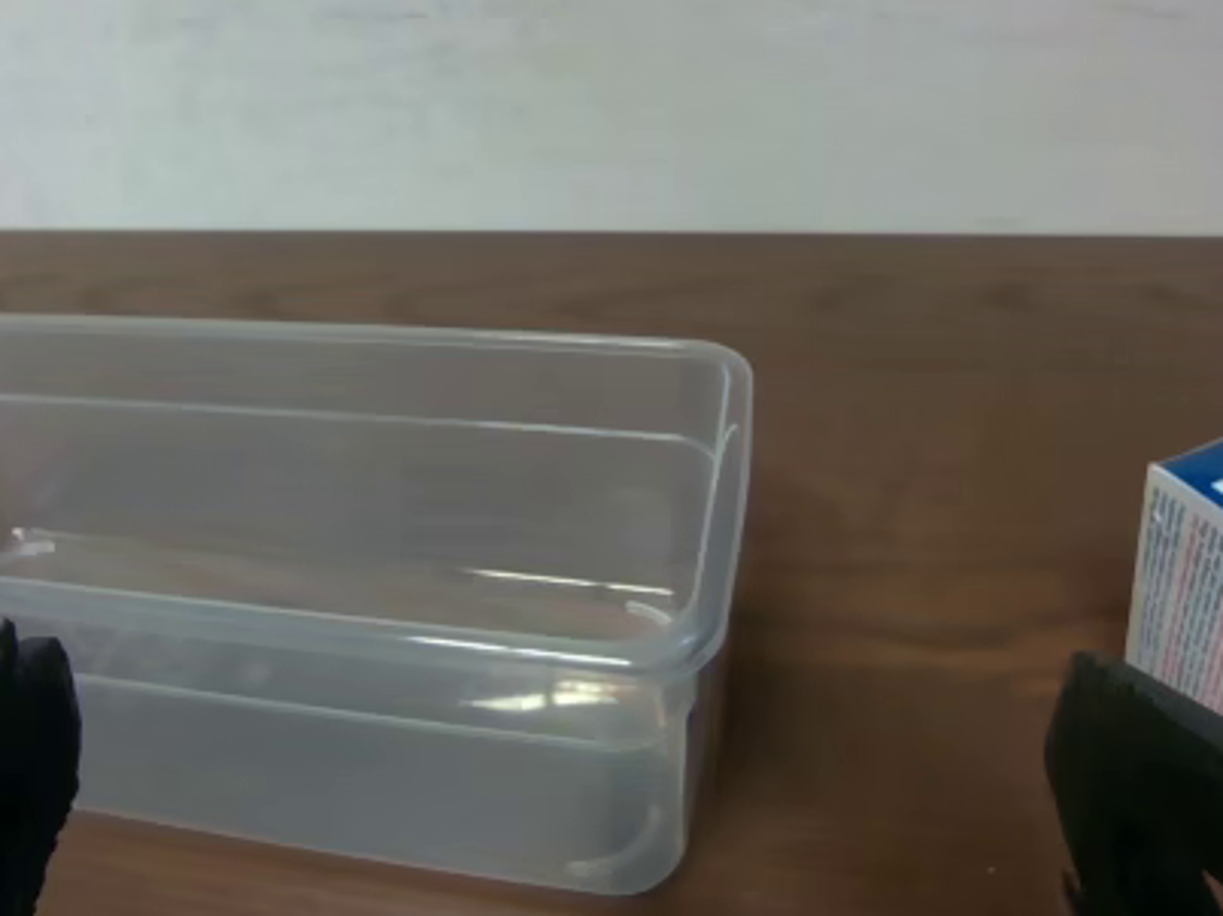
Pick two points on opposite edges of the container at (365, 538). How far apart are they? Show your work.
Actual size ≈ 14.9 cm
Opposite edges: (133, 816), (195, 322)
Size in the image = √((195 − 133)² + (816 − 322)²) = 498 px
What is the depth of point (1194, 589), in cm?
23.0
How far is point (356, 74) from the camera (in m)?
0.600
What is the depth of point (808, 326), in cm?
50.0
